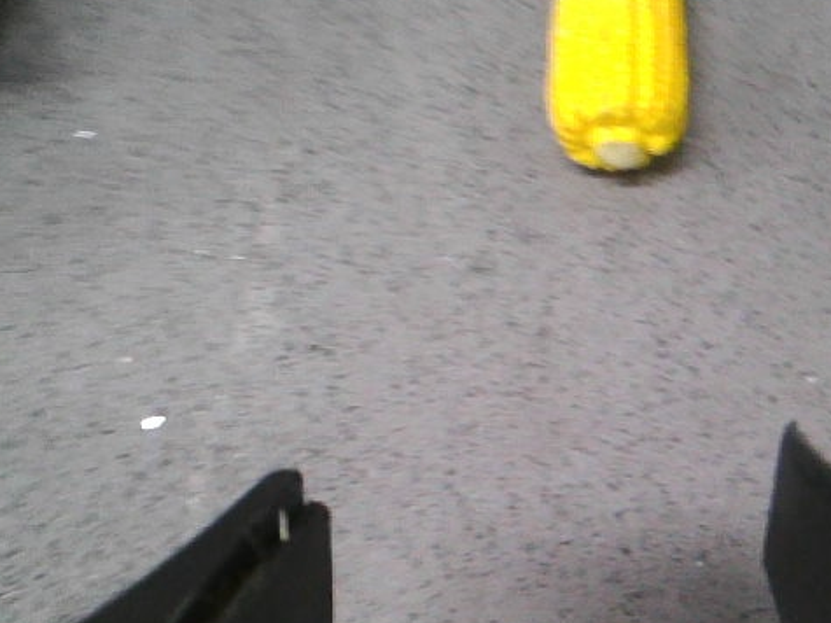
find the forward offset of the corn from the fingertips along the tool axis
Use inches. Tell me briefly. Answer: The corn: 9.1 inches.
Would you say the corn is left or right of the gripper? Tell me briefly. Answer: Should be right.
If I want the jaws centered on the corn vertically in the wrist view, how far up or down do I go, in inches? Answer in a sentence. Answer: Go 1.9 inches up.
